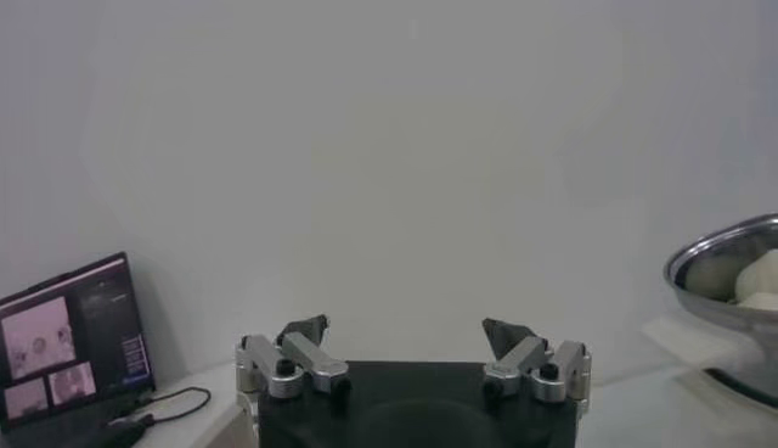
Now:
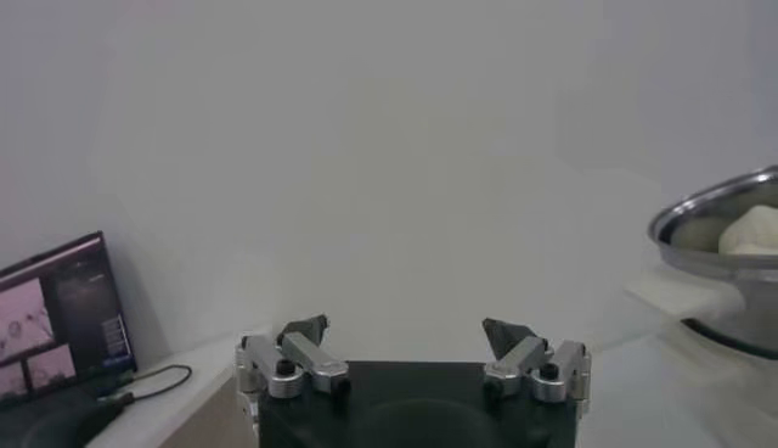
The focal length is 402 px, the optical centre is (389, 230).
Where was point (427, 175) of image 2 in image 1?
[443, 205]
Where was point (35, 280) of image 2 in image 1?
[61, 298]
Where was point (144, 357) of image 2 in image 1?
[162, 377]
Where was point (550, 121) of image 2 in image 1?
[565, 154]
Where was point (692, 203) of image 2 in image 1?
[707, 244]
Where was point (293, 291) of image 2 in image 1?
[309, 315]
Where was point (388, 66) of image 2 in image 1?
[407, 99]
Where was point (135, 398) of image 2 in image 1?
[155, 421]
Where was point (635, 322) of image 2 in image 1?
[650, 355]
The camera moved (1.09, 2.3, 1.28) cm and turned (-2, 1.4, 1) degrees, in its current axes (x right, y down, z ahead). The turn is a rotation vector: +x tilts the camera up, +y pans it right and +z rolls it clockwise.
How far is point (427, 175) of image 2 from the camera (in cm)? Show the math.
Same point in image 1: (443, 205)
Lens distortion: small
With the camera's turn undone = (443, 205) rotated by (2, -1.4, -1) degrees = (433, 190)
Parallax in y = 190 − 175 = 15 px
Pixels from centre = 190 − 230 = -40 px
Depth = (focal length × move down − pixels from centre × move ahead) ÷ parallax = (402 × 2.3 − (-40) × 1.28) ÷ 15 = (924.6 − (-51.2)) ÷ 15 = 975.8 ÷ 15 = 65.1 cm
